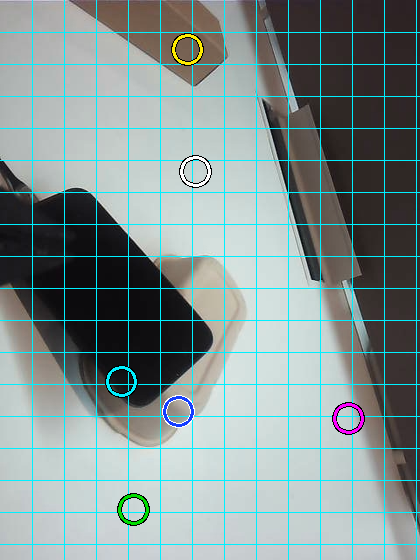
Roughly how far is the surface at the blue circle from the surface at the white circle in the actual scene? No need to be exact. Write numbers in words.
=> three hundred twenty-one millimetres
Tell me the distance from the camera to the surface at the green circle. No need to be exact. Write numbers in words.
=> two hundred ninety-five millimetres
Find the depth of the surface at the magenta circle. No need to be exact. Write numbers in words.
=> six hundred sixteen millimetres
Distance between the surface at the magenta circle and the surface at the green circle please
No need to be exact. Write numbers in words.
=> four hundred twenty-one millimetres
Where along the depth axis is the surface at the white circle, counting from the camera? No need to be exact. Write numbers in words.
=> five hundred ten millimetres
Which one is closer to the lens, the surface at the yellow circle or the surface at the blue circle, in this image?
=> the surface at the blue circle
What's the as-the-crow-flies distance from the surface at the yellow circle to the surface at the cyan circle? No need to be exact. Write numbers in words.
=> four hundred fifty millimetres
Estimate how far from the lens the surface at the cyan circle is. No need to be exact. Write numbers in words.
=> two hundred fifty-eight millimetres
